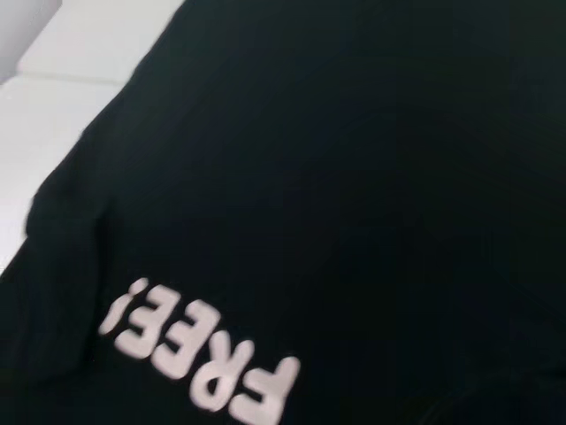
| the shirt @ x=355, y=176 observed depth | 0.401m. |
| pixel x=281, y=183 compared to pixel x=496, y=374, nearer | Pixel x=496, y=374. |
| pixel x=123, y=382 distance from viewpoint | 0.385m. |
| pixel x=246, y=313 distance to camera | 0.375m. |
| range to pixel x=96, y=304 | 0.436m. |
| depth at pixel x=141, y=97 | 0.568m. |
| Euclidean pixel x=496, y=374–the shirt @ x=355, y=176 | 0.171m. |
